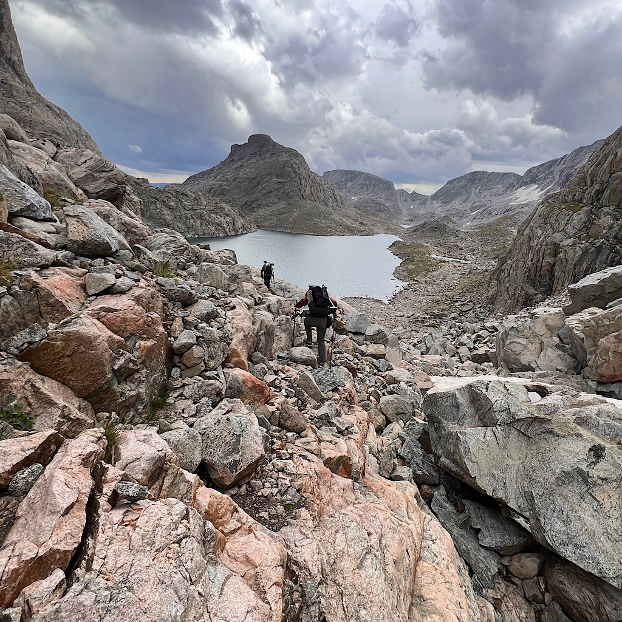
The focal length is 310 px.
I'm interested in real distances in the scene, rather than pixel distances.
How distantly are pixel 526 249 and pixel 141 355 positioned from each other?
42.9m

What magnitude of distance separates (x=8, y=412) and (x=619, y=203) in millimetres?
43088

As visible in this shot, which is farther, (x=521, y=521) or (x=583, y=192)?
(x=583, y=192)

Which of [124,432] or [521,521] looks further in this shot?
[521,521]

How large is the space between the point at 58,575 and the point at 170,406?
441 cm

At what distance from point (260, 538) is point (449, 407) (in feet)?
21.8

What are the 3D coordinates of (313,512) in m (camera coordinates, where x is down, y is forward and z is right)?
(3.38, 5.15, 0.05)

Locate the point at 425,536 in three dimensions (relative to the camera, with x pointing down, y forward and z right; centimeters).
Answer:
(461, 630, 234)

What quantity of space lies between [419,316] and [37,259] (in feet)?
123

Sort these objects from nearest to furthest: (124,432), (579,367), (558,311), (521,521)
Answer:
(124,432) < (521,521) < (579,367) < (558,311)

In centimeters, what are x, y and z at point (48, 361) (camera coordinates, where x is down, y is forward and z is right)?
(86, 525, -447)

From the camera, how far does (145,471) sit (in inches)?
154

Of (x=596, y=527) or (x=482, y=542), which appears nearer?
(x=596, y=527)

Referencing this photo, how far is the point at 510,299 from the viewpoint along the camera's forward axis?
116 ft

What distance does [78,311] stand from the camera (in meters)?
6.20

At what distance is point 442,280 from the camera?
212 feet

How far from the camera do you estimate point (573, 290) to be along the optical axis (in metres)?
18.7

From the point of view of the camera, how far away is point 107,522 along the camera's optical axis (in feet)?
10.4

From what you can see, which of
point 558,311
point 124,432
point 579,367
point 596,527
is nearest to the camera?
point 124,432

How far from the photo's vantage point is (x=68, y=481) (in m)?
3.31

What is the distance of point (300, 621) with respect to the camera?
379 cm

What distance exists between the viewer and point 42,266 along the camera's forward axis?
6578 mm

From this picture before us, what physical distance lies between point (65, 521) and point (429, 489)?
27.6 ft
